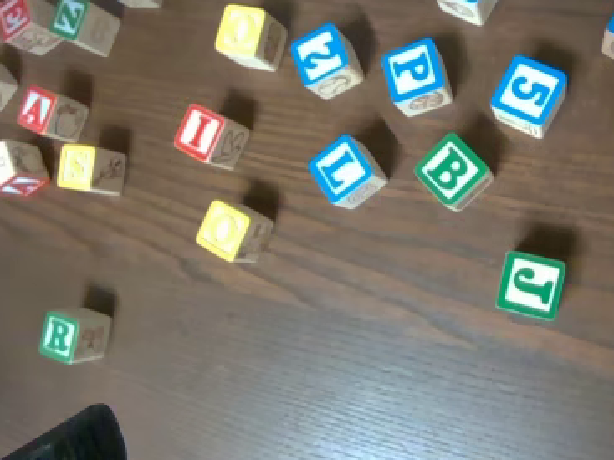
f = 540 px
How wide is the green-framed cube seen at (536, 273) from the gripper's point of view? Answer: 30 millimeters
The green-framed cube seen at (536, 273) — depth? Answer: 274 millimeters
